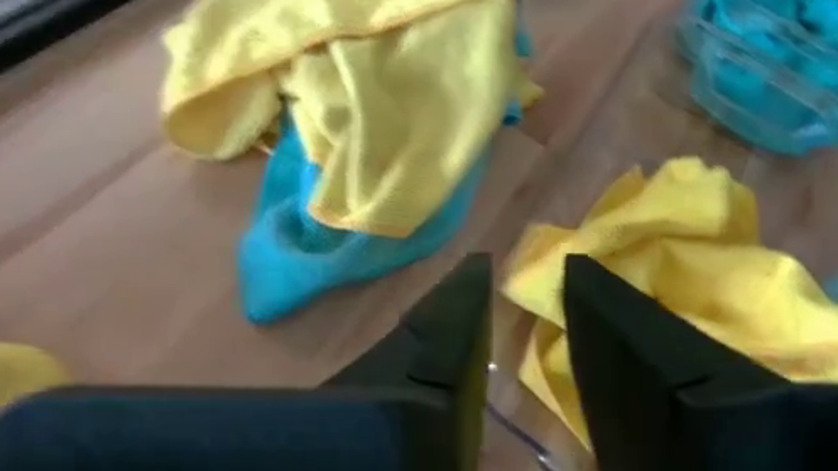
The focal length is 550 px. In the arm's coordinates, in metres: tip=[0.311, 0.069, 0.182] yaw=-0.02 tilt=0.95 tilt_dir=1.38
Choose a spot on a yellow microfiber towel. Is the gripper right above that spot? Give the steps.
Yellow microfiber towel: pixel (669, 227)
Going straight down, the gripper lands at: (419, 437)
Gap right in the picture ≈ 0.119 m
Gap up in the picture ≈ 0.096 m
Picture right, in the arm's axes = (cos(yaw), sin(yaw)) = (cos(-0.02), sin(-0.02)) = (1.000, -0.020)
Picture up, in the arm's axes = (-sin(yaw), cos(yaw)) = (0.020, 1.000)
Move = gap right × picture right + gap up × picture up = 0.119 × (1.000, -0.020) + 0.096 × (0.020, 1.000) = (0.121, 0.094) m
New position = tip + move = (0.311, 0.069) + (0.121, 0.094) = (0.432, 0.163) m
Distance to move = √(0.121² + 0.094²) = 0.153 m
Lined up (within 0.02 m)? 0.153 ≥ 0.02, so no
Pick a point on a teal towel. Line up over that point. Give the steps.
Teal towel: pixel (801, 22)
Going straight down, the gripper lands at: (419, 437)
Gap right in the picture ≈ 0.256 m
Gap up in the picture ≈ 0.276 m
Picture right, in the arm's axes = (cos(yaw), sin(yaw)) = (cos(-0.02), sin(-0.02)) = (1.000, -0.020)
Picture up, in the arm's axes = (-sin(yaw), cos(yaw)) = (0.020, 1.000)
Move = gap right × picture right + gap up × picture up = 0.256 × (1.000, -0.020) + 0.276 × (0.020, 1.000) = (0.262, 0.271) m
New position = tip + move = (0.311, 0.069) + (0.262, 0.271) = (0.573, 0.340) m
Distance to move = √(0.262² + 0.271²) = 0.377 m
Lined up before moving (within 0.02 m)? 0.377 ≥ 0.02, so no
